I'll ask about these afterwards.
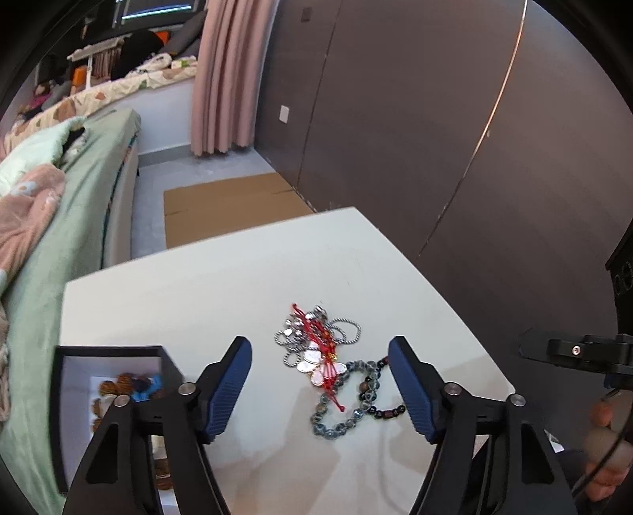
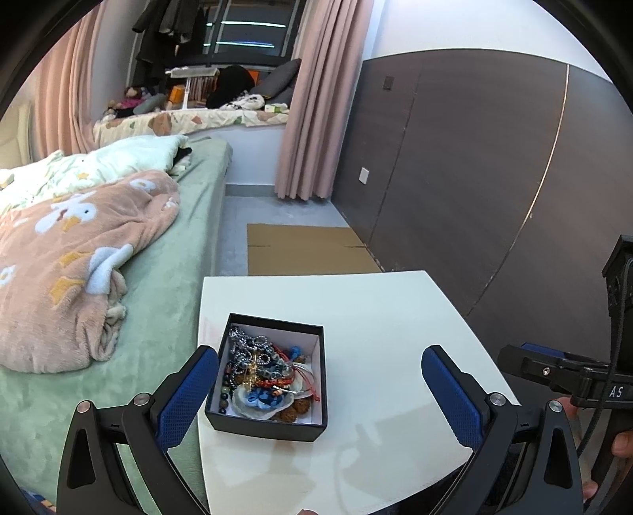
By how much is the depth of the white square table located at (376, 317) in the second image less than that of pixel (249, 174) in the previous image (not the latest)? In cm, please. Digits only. 91.8
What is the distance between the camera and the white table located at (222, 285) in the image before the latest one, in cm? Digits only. 23.9
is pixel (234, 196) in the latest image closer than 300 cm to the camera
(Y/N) Y
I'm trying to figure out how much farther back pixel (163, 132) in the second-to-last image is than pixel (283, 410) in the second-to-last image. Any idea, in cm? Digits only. 95.2
